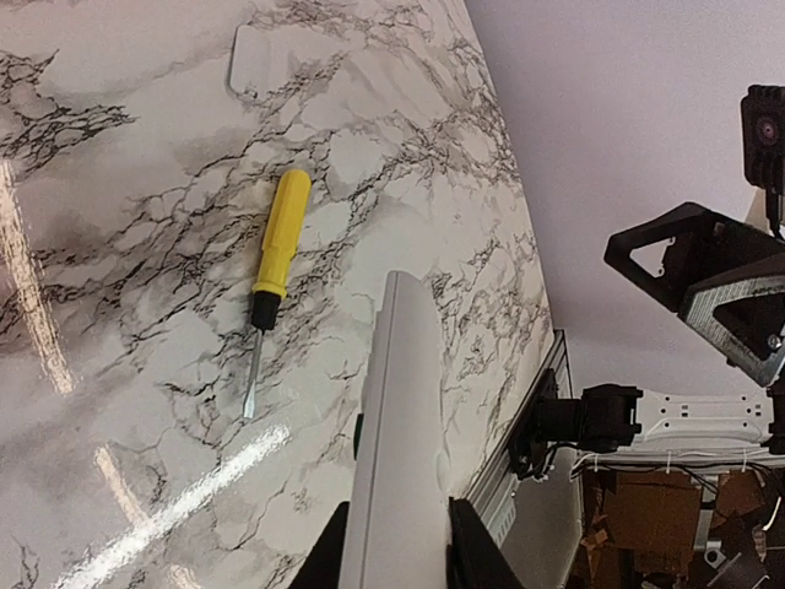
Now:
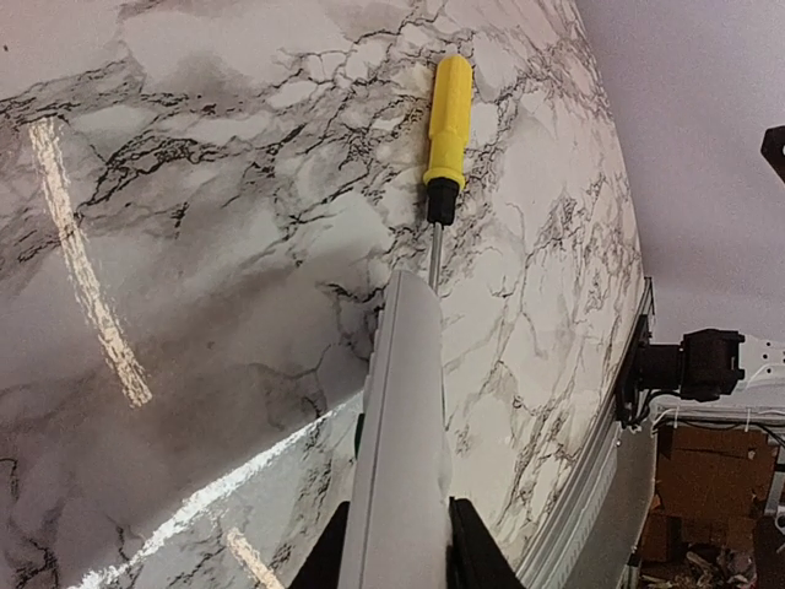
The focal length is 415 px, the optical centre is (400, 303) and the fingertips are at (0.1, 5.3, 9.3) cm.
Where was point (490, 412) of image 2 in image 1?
[331, 477]
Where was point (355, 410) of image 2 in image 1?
[190, 476]
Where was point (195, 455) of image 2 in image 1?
[71, 502]
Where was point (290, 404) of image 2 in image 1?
[137, 470]
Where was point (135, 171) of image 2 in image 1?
[22, 311]
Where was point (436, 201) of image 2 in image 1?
[257, 311]
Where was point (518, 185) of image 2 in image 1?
[369, 274]
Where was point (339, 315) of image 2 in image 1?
[174, 406]
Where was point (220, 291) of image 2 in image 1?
[83, 392]
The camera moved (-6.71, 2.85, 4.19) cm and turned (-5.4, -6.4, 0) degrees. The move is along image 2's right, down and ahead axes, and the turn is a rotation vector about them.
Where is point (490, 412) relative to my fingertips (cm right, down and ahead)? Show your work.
Match in image 1: (331, 477)
Lens distortion: too large to triangulate
Estimated depth ≈ 22.5 cm
Right of the camera ≈ 5.1 cm
Down from the camera ≈ 6.2 cm
From the fingertips = (right, down, depth) − fingertips = (5.1, 6.2, 22.5) − (0.1, 5.3, 9.3) = (5.0, 0.9, 13.2) cm
If I closed now, would that point be between the fingertips? no
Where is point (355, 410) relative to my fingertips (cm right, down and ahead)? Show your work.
Match in image 1: (190, 476)
Lens distortion: too large to triangulate
Estimated depth ≈ 15.3 cm
Right of the camera ≈ -1.7 cm
Down from the camera ≈ 4.1 cm
From the fingertips = (right, down, depth) − fingertips = (-1.7, 4.1, 15.3) − (0.1, 5.3, 9.3) = (-1.8, -1.2, 6.0) cm
If I closed now, would that point be between the fingertips? no
